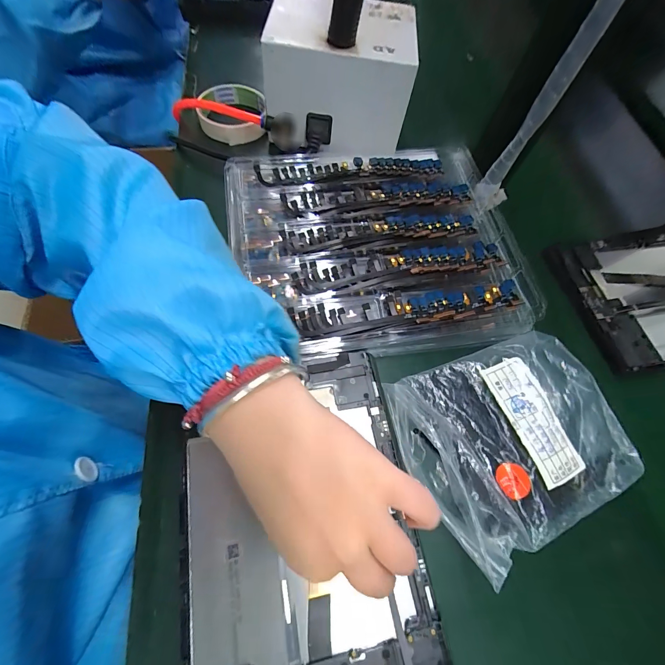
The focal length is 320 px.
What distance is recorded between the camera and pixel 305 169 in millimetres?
340

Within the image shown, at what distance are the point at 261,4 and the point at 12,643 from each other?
0.673m

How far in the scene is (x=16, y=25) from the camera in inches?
14.80

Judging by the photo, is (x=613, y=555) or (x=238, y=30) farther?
(x=238, y=30)

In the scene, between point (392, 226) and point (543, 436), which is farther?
point (392, 226)

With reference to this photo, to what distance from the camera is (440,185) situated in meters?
0.337

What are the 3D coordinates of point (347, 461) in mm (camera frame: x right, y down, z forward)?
(7, 60, 150)

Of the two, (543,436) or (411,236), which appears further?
(411,236)

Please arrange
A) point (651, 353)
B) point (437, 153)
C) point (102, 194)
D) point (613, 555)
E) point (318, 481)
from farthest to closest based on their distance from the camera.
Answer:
1. point (437, 153)
2. point (651, 353)
3. point (613, 555)
4. point (102, 194)
5. point (318, 481)

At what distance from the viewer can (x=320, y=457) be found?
0.482ft

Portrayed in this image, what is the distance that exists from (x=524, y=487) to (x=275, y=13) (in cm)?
47.6

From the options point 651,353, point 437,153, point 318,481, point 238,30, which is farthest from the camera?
point 238,30

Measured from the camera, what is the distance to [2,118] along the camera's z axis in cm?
16.7

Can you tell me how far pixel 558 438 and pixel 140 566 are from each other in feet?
1.038

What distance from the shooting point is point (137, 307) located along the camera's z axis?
13.9 cm

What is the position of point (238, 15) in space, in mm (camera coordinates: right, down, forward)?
(-131, -443, 454)

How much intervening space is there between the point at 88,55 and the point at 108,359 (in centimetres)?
64.3

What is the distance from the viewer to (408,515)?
0.499 feet

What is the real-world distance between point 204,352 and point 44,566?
0.169 metres

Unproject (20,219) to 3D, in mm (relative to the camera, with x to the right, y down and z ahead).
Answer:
(-169, -61, 176)

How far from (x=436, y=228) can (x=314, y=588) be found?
0.307m

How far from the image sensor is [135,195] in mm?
168

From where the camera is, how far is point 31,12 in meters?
0.347
